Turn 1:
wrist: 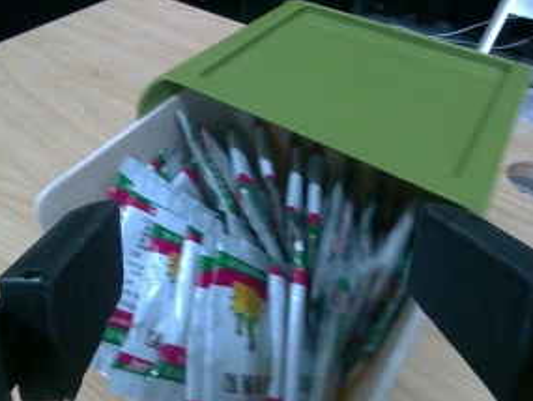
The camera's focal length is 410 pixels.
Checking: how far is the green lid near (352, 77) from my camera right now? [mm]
203 mm
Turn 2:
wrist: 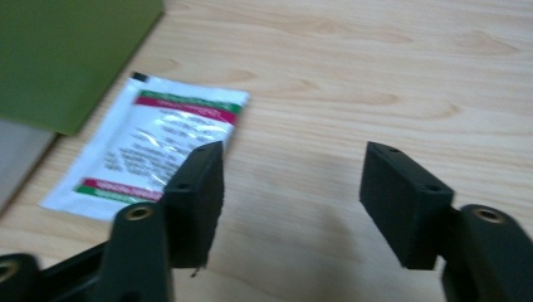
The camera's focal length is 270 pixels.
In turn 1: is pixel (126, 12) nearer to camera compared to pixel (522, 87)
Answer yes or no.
No
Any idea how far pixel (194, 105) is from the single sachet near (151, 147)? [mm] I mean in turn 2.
31 mm
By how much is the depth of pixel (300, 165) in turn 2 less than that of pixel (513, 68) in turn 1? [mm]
82 mm
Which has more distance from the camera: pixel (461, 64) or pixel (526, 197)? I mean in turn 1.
Pixel (526, 197)
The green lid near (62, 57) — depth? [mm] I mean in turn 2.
125 mm
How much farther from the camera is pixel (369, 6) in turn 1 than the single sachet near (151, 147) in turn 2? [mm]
2037 mm
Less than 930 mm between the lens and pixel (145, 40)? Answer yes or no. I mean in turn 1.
Yes
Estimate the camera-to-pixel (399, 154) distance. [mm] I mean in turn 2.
86 mm
